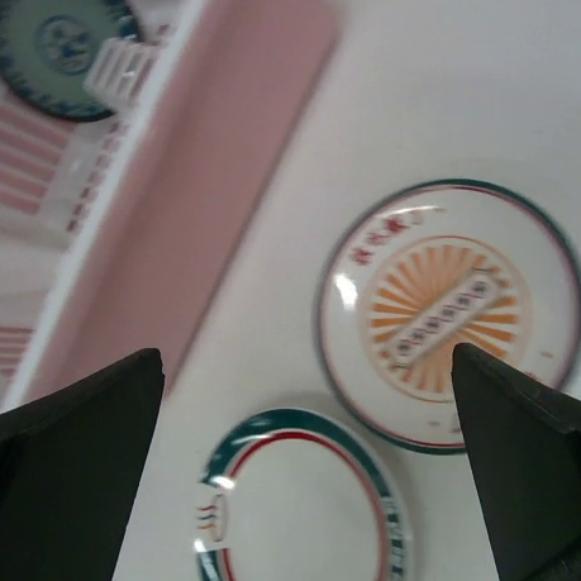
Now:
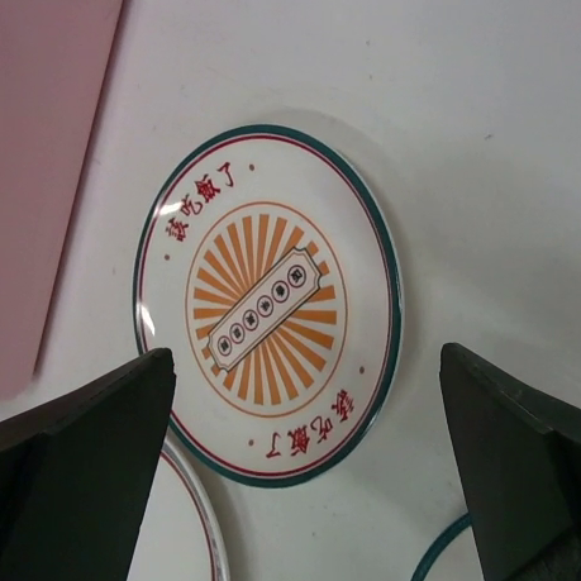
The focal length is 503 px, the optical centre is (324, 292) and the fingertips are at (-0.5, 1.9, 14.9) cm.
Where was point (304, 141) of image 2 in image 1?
[493, 189]
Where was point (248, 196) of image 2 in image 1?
[432, 232]
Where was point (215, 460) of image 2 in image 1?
[395, 437]
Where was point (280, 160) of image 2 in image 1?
[465, 204]
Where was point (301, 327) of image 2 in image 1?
[483, 327]
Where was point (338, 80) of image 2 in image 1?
[511, 151]
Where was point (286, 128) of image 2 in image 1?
[477, 180]
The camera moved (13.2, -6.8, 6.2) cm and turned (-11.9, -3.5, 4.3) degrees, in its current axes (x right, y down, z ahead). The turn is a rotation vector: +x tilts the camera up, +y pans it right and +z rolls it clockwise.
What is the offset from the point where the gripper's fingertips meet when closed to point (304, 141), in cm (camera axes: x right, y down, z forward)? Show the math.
Same point in image 1: (493, 189)
Lens distortion: small
Corrected for the turn = (493, 189) rotated by (11.9, 3.5, -4.3) degrees = (528, 54)
Shift in x = 528 - 304 = 224 px
Pixels from centre = 528 - 324 = 204 px
Depth = (focal length · move right - pixels from centre · move ahead) / shift = (503 · 13.2 - 204 · 6.2) / 224 = (6639.6 - 1264.8) / 224 = 5374.8 / 224 = 24.0 cm
Right of the camera = (x - centre x) · depth / focal length = (304 - 324) · 24.0 / 503 = -1.0 cm
Down from the camera = (y - centre y) · depth / focal length = (141 - 292) · 24.0 / 503 = -7.2 cm
Offset = (right, down, depth) - fingertips = (-1.0, -7.2, 24.0) - (-0.5, 1.9, 14.9) = (-0.5, -9.1, 9.1) cm
Would the fingertips close on that exact spot? no
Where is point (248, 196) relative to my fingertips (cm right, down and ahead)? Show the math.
Same point in image 1: (432, 232)
Lens distortion: small
Corrected for the turn = (432, 232) rotated by (11.9, 3.5, -4.3) degrees = (462, 110)
Shift in x = 462 - 248 = 214 px
Pixels from centre = 462 - 324 = 138 px
Depth = (focal length · move right - pixels from centre · move ahead) / shift = (503 · 13.2 - 138 · 6.2) / 214 = (6639.6 - 855.6) / 214 = 5784 / 214 = 27.0 cm
Right of the camera = (x - centre x) · depth / focal length = (248 - 324) · 27.0 / 503 = -4.1 cm
Down from the camera = (y - centre y) · depth / focal length = (196 - 292) · 27.0 / 503 = -5.2 cm
Offset = (right, down, depth) - fingertips = (-4.1, -5.2, 27.0) - (-0.5, 1.9, 14.9) = (-3.6, -7.1, 12.1) cm
Would the fingertips close on that exact spot? no
